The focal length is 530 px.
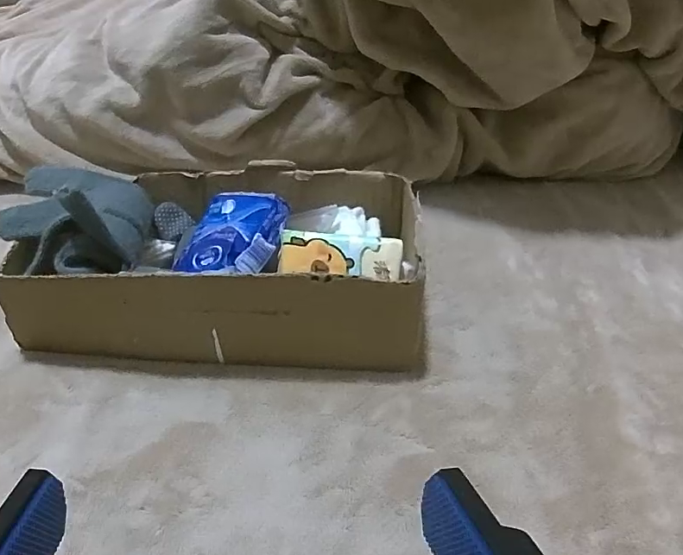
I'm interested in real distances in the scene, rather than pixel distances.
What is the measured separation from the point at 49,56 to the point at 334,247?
0.443 m

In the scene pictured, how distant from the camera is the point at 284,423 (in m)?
0.268

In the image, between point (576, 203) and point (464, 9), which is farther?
point (576, 203)

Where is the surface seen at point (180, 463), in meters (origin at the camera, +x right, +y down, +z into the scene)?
(-0.079, 0.093, 0.246)

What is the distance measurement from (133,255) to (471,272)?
0.754 feet

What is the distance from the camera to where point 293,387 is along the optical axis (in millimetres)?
289

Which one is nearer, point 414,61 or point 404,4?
point 404,4

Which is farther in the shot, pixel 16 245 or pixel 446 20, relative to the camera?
pixel 446 20

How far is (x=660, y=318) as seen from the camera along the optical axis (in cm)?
33.2

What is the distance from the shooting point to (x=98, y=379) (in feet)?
0.949

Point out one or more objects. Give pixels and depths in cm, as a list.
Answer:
- yellow cartoon tissue pack (321, 256): 27.6 cm
- heaped beige duvet (382, 40): 42.4 cm
- blue packet (230, 235): 30.7 cm
- shallow cardboard box (218, 317): 27.6 cm

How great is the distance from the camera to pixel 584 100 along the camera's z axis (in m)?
0.458

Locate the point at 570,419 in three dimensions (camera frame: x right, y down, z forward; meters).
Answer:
(0.127, 0.073, 0.264)

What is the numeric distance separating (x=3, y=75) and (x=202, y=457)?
20.65 inches

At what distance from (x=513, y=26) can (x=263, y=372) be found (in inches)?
12.19

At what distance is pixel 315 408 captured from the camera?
0.907ft

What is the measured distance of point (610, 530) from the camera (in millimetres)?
208

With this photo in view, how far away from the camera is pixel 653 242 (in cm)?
41.9
